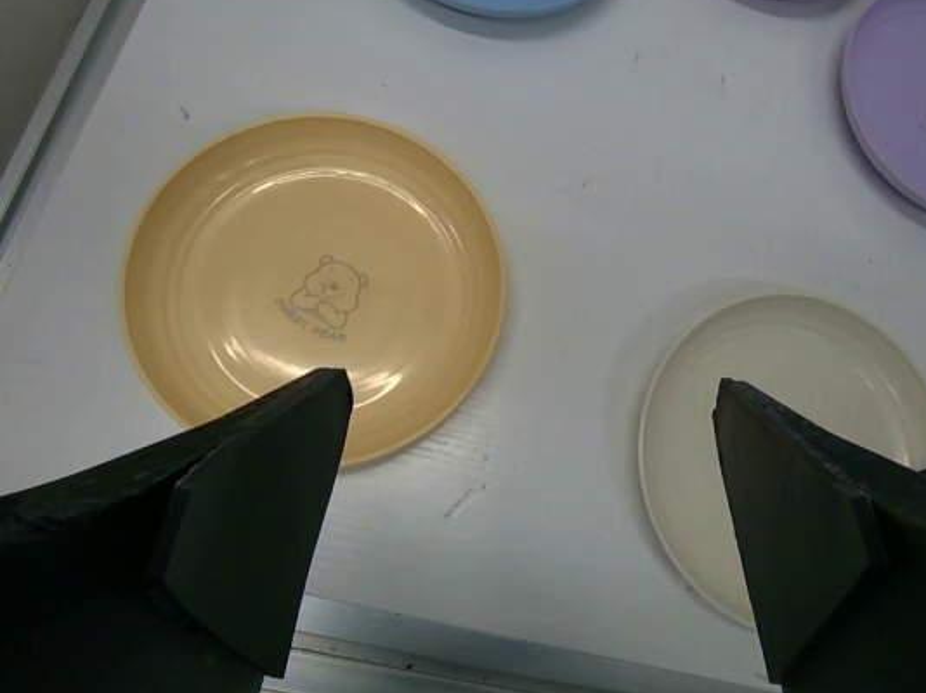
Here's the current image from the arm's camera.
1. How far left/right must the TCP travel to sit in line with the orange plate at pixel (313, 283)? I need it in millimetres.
131mm to the left
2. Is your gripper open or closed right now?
It is open
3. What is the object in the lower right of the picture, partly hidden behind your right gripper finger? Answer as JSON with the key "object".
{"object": "plate"}
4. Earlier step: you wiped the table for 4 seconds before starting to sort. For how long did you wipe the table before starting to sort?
4 seconds
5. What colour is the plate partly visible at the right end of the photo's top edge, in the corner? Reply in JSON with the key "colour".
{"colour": "purple"}
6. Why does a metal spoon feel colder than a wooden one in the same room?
Metal conducts heat away from your hand faster than wood does.
